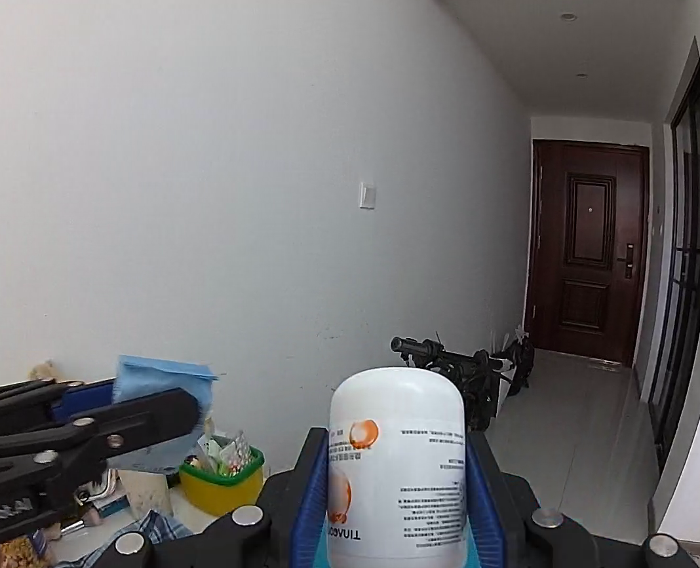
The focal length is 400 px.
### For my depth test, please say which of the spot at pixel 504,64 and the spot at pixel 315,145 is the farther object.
The spot at pixel 504,64 is further away.

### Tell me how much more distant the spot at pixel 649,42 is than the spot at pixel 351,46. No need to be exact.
Roughly 1 ft farther from the camera.

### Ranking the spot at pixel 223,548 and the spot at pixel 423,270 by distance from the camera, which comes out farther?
The spot at pixel 423,270 is more distant.

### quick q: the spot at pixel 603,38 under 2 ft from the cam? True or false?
false

